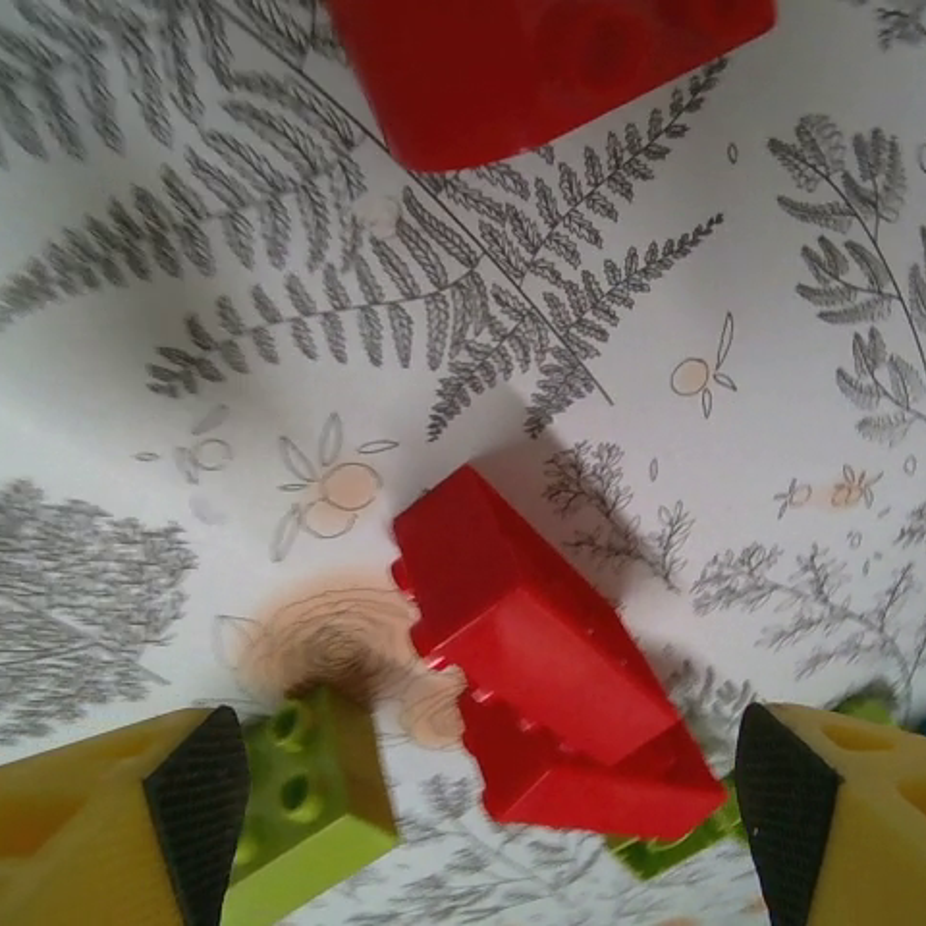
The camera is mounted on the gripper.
Q1. What translation vector, in inches, points from the camera to the red bricks? Axes: x forward, y right, z up.
A1. (5.1, 0.6, -1.4)

